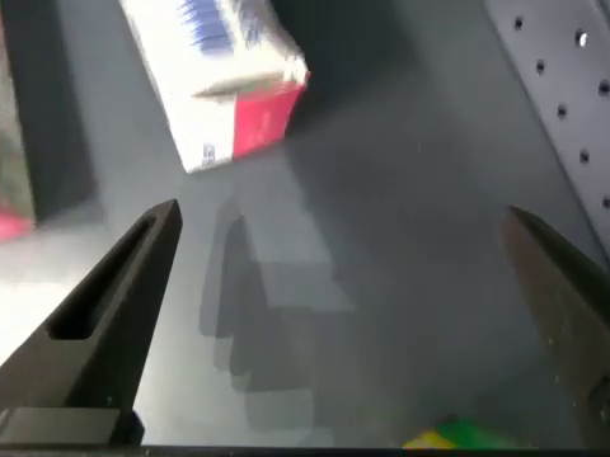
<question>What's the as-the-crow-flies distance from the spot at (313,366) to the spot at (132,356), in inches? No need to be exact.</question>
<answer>4 in</answer>
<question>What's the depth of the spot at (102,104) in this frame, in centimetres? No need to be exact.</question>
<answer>18 cm</answer>
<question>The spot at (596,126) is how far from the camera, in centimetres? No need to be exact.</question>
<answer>19 cm</answer>
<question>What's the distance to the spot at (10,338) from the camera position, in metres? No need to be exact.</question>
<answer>0.17 m</answer>
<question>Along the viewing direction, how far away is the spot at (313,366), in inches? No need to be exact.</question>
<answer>7 in</answer>
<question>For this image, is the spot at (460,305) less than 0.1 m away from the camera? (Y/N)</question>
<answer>N</answer>
